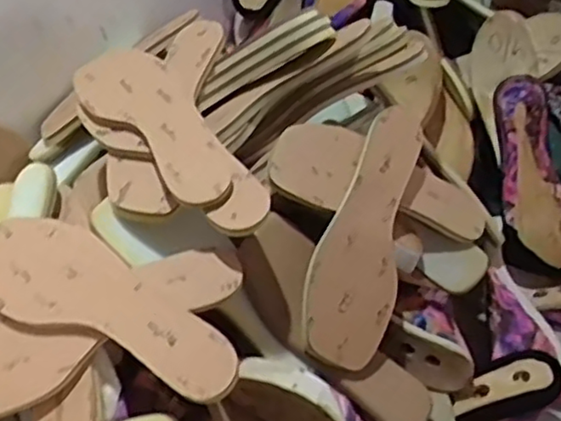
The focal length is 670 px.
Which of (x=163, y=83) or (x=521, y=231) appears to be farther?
(x=521, y=231)

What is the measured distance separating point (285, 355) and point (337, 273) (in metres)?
0.09

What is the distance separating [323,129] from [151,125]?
15.5 cm

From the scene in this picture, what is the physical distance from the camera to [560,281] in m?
0.78

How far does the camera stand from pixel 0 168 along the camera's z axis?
0.75 m

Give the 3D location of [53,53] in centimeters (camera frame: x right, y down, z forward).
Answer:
(-26.0, -18.0, 77.4)

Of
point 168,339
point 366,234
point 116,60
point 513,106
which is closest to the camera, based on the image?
point 168,339

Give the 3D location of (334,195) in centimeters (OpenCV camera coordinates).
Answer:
(4.9, -1.4, 60.0)

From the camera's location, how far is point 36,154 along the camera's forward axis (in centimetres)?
76.7

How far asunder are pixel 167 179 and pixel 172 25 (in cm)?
34.7

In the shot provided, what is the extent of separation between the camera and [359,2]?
0.84m

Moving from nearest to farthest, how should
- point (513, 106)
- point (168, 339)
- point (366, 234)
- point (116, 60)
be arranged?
point (168, 339), point (366, 234), point (116, 60), point (513, 106)

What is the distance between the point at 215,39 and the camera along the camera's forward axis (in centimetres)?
67.9

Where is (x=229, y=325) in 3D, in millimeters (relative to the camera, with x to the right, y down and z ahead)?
(-44, 100, 578)

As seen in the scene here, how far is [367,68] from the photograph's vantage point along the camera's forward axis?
64.8 centimetres

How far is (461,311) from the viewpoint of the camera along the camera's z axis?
0.82 m

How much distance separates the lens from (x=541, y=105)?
752 mm

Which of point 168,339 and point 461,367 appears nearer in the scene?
point 168,339

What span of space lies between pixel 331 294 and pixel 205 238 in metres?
0.12

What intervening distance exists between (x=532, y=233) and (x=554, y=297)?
0.263ft

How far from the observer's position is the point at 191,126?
0.57 meters

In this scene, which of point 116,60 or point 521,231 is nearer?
point 116,60

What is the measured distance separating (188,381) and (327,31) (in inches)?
13.08
